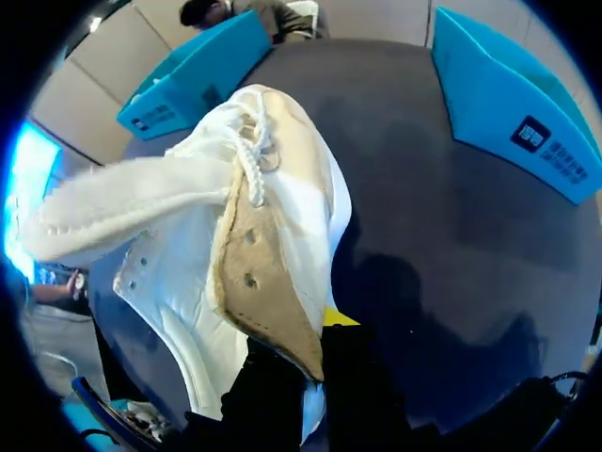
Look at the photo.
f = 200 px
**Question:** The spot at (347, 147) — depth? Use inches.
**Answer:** 8.9 in

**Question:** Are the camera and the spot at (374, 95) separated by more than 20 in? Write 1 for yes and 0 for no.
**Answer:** 0

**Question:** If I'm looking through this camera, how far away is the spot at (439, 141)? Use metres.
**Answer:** 0.204 m

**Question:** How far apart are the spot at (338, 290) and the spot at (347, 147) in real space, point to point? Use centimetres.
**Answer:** 16.7 cm

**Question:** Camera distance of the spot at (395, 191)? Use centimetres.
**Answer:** 20.2 cm

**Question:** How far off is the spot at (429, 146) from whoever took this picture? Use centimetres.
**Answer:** 20.5 cm

